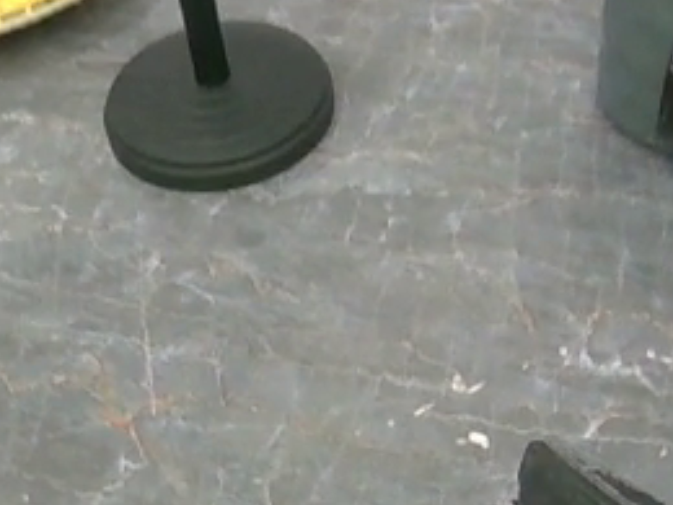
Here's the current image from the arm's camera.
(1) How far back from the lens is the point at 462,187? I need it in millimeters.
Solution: 452 millimeters
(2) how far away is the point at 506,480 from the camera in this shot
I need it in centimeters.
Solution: 35.4 centimeters
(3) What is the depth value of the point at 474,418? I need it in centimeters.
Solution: 37.2 centimeters
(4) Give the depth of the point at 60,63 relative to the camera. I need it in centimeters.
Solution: 54.1 centimeters
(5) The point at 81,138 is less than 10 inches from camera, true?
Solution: no
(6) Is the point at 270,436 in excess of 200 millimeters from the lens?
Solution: yes
